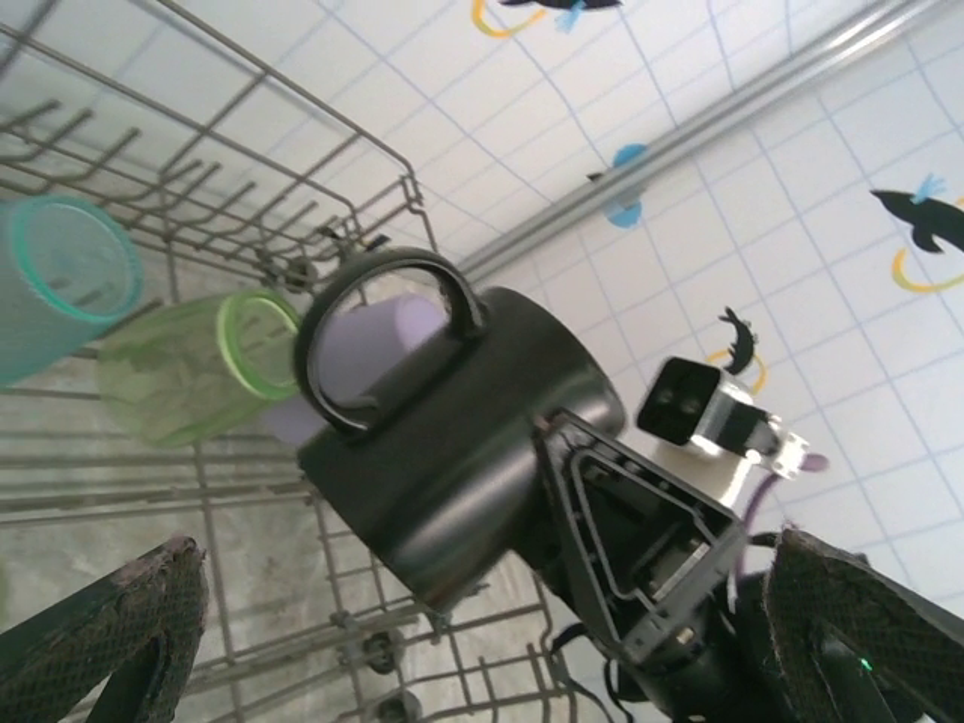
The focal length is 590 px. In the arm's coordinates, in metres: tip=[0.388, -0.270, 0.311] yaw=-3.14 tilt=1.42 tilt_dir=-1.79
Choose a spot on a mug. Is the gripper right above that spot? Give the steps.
Mug: at (454, 436)
Spot straight below the gripper: left of the image
Error right in the image ≈ 0.040 m
Error up in the image ≈ 0.076 m
Image right, in the arm's axes = (cos(yaw), sin(yaw)) = (cos(-3.14), sin(-3.14)) = (-1.000, -0.002)
Image up, in the arm's axes = (-sin(yaw), cos(yaw)) = (0.002, -1.000)
Move = error right * image right + error up * image up = 0.040 * (-1.000, -0.002) + 0.076 * (0.002, -1.000) = (-0.040, -0.076) m
New position = tip + move = (0.388, -0.270) + (-0.040, -0.076) = (0.348, -0.346) m
Length of the move = sqrt((-0.040)^2 + (-0.076)^2) = 0.086 m
Lined up (within 0.02 m)? 0.086 >= 0.02, so no
